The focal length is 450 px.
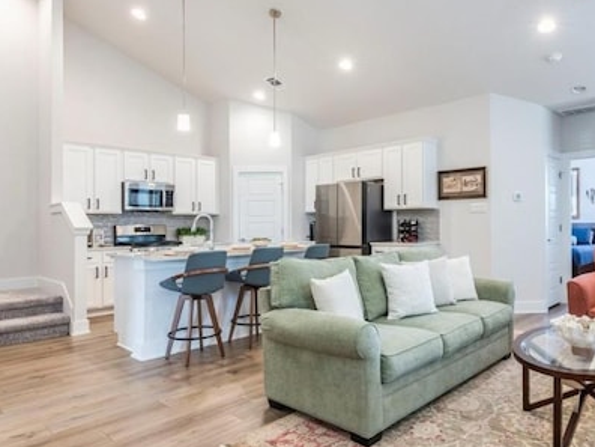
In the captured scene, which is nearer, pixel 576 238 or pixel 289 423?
pixel 289 423

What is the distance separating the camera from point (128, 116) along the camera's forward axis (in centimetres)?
697

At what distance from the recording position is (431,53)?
16.1 ft

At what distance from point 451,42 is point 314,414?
3.99 meters

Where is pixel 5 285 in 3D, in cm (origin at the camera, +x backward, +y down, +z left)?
(-602, 77, 368)

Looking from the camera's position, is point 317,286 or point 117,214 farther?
point 117,214

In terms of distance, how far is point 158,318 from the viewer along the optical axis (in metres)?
4.26

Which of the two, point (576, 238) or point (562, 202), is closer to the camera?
point (562, 202)

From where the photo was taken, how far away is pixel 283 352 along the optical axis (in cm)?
284

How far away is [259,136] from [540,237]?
4.55 metres

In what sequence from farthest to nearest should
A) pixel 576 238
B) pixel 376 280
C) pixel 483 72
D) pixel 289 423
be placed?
pixel 576 238 → pixel 483 72 → pixel 376 280 → pixel 289 423

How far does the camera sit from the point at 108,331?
17.1 feet

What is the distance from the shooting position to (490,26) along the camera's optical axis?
428cm

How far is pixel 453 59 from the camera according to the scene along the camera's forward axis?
4940 millimetres

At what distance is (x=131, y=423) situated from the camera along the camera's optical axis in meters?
2.88

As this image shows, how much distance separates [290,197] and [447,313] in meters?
4.33

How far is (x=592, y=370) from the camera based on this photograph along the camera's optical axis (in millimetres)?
2138

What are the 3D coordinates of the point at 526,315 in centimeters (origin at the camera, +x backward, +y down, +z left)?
(-546, 116, -291)

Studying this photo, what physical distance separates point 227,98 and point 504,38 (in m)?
4.32

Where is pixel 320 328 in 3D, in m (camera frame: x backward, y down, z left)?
(-2.54, 0.59, -0.14)

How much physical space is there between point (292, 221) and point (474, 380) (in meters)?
4.46

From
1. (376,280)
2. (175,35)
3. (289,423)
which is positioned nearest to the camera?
(289,423)

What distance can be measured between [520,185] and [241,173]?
4205 mm
